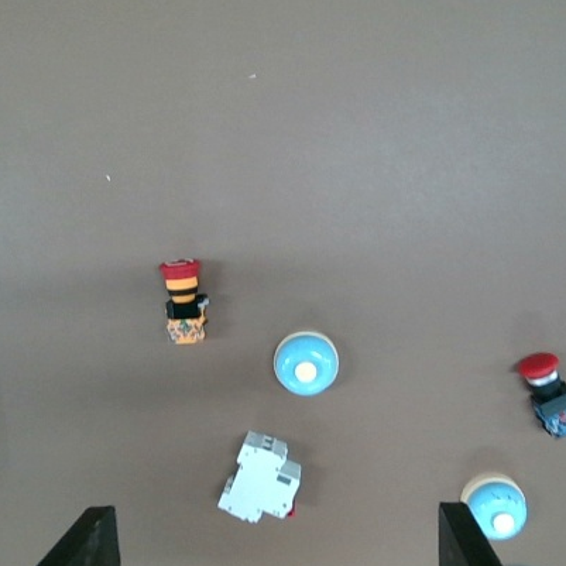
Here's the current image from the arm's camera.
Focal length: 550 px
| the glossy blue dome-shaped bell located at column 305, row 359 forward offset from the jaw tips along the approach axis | 34.9 centimetres |
